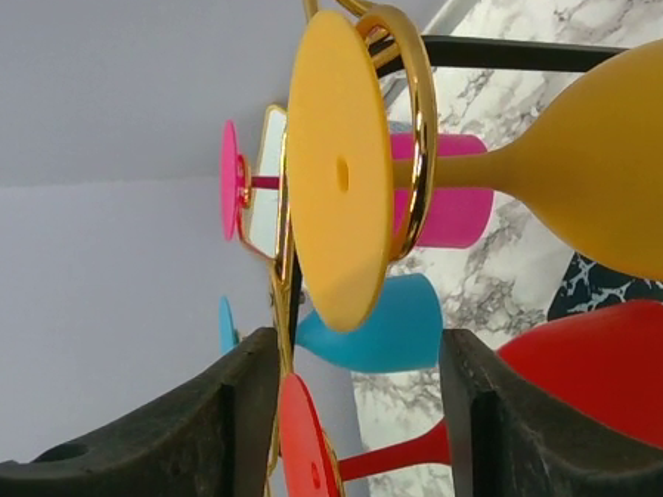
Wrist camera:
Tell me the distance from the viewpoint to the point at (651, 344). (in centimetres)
22 centimetres or so.
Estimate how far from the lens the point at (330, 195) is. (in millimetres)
Roughly 148 millimetres.
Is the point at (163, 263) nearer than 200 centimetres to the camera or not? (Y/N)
Y
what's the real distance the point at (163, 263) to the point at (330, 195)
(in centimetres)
Around 91 centimetres.
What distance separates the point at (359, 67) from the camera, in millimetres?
I'd estimate 115 millimetres.
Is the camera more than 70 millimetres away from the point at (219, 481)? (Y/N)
Y
